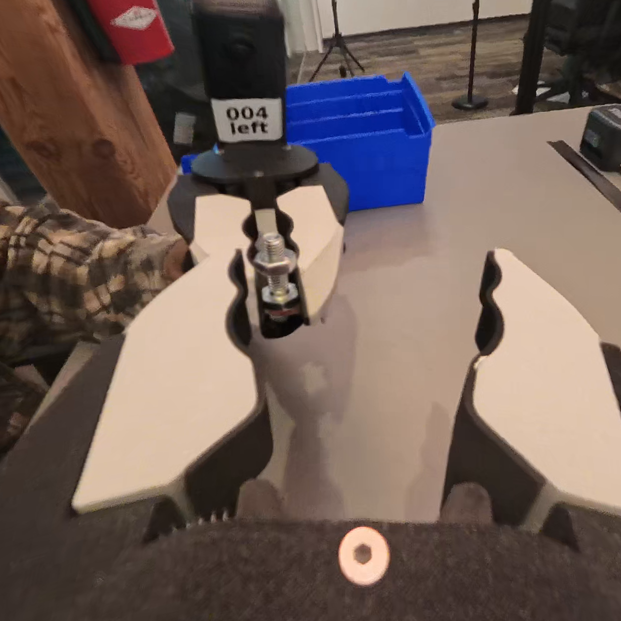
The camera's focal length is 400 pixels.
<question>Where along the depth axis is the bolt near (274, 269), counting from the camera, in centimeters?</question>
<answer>Estimated at 15.0 cm.</answer>
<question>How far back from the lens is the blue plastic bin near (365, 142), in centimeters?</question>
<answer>Depth: 42.1 cm.</answer>
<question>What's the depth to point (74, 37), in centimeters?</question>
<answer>62.9 cm.</answer>
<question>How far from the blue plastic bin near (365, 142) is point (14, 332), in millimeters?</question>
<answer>About 389 mm apart.</answer>
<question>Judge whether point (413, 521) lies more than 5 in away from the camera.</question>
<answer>yes</answer>
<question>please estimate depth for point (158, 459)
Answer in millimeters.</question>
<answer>Around 70 mm.</answer>
